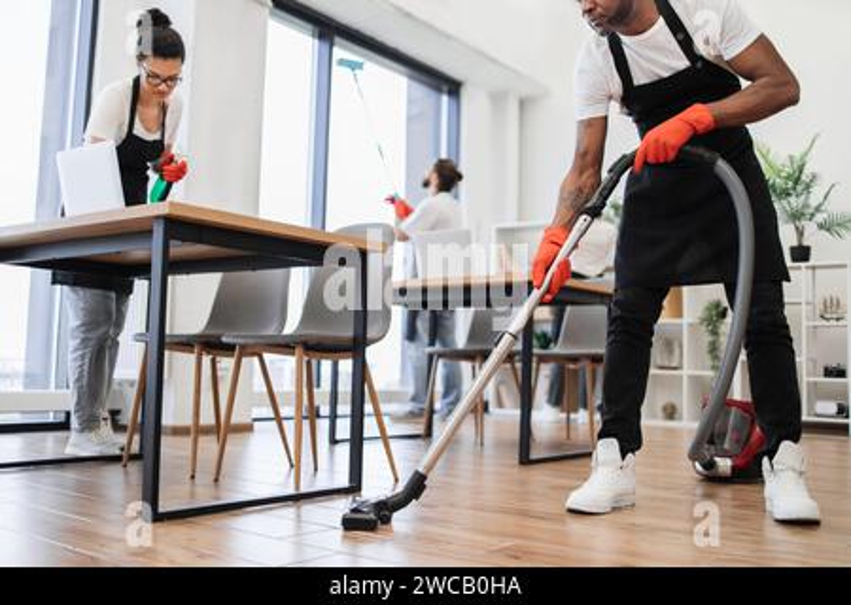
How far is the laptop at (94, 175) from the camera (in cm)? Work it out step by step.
Opposite edges: (84, 145), (96, 212)
Actual size ≈ 17.1 cm
Apparent size = sqrt((96 - 84)^2 + (212 - 145)^2) = 68 px
Focal length ≈ 850 px
Depth = focal length * actual size / apparent size = 850 * 17.1 / 68 = 213.8 cm
